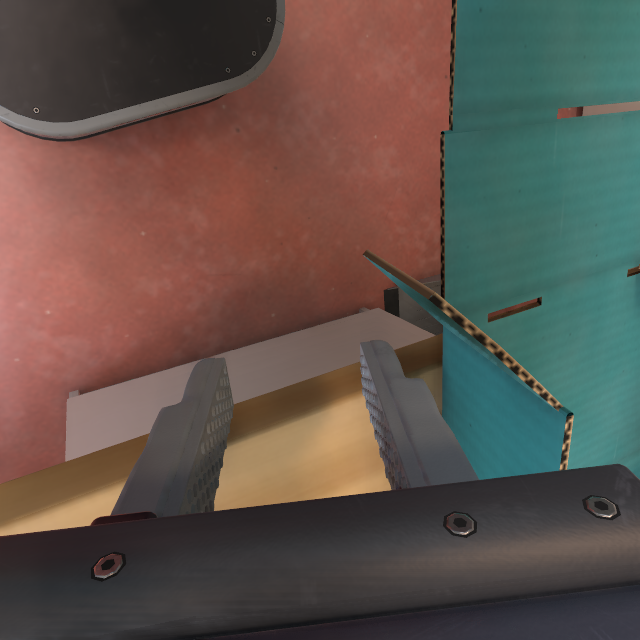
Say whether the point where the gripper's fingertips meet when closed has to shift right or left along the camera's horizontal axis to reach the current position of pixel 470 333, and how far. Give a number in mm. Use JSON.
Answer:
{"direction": "right", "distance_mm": 51}

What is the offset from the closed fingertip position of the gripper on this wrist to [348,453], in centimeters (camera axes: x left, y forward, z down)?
(-2.1, 4.9, 4.2)

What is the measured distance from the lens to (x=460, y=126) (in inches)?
7.26

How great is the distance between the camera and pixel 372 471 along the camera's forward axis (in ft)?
0.728

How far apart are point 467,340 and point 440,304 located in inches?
1.52

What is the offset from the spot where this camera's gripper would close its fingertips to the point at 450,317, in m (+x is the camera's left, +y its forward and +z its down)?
(-0.046, -0.031, -0.020)

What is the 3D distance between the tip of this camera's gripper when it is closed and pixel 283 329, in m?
1.002

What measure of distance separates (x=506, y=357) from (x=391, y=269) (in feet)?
0.163

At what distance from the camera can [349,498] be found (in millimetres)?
73

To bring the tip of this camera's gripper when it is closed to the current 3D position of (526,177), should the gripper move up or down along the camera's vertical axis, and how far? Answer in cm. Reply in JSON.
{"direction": "up", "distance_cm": 8.3}

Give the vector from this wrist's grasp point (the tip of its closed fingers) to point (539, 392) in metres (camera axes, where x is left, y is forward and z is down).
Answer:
(-0.074, -0.024, 0.003)

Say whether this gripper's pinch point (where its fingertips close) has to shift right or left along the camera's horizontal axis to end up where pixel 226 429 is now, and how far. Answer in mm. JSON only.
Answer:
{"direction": "left", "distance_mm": 21}

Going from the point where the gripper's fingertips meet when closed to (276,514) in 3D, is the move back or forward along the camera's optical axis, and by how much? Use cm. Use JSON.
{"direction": "back", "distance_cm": 9.1}

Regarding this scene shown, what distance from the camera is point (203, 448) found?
115mm

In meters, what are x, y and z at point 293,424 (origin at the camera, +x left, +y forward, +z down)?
(0.011, 0.192, 0.043)

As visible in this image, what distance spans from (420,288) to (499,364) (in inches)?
1.46

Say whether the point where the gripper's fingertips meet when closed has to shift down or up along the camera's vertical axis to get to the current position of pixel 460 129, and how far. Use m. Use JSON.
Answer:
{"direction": "up", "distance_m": 0.095}

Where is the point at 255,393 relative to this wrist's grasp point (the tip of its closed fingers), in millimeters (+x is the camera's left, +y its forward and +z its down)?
(110, 687, 116)

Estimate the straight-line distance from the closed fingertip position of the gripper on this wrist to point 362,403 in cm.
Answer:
5.5

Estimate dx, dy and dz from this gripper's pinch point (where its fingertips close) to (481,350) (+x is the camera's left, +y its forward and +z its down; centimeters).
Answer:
(-6.2, -0.8, -0.9)
